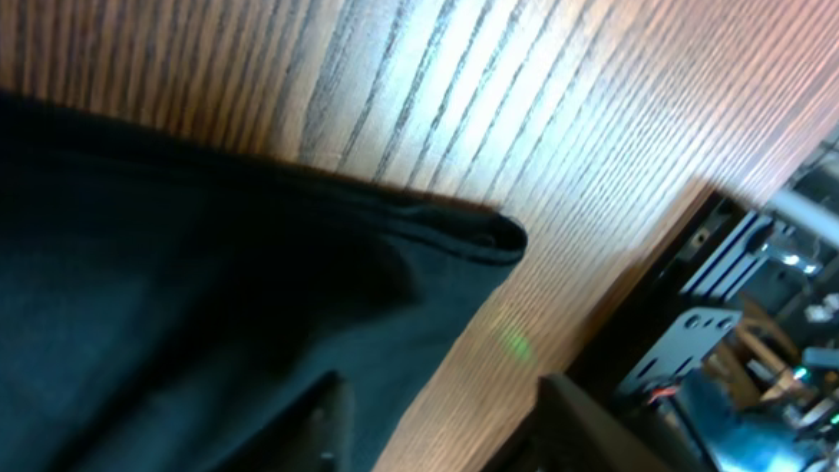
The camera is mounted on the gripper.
Aiming the tool tip at the black fabric at x=208, y=277 without moving forward requires 6.3 cm to the left and 0.7 cm up.
From where the picture was taken, the black fabric at x=208, y=277 is about 12.5 cm away.
